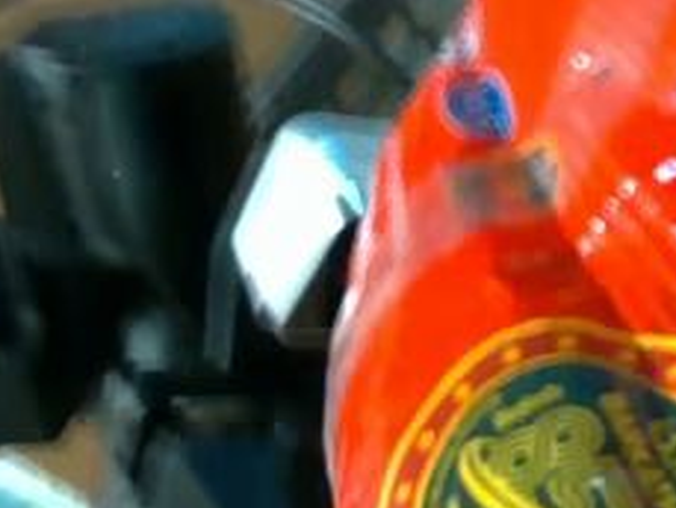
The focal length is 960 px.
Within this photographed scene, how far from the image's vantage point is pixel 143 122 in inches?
10.24

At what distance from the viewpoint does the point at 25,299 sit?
298 millimetres

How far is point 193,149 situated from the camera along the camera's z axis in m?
0.264

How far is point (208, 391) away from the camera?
0.221 m

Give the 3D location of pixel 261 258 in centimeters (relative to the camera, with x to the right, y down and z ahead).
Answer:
(-1.8, 0.1, 23.7)

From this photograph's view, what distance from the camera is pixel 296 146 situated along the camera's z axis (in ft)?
0.735

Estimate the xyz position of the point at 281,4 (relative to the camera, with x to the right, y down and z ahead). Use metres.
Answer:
(-0.053, -0.253, 1.017)

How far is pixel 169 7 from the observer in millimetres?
288

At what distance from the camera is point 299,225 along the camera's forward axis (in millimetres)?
221

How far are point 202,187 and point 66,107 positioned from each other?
0.041m

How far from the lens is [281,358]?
23.2cm

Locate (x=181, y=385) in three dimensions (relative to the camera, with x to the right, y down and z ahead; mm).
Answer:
(-35, 30, 222)

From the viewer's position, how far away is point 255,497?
19.4 cm
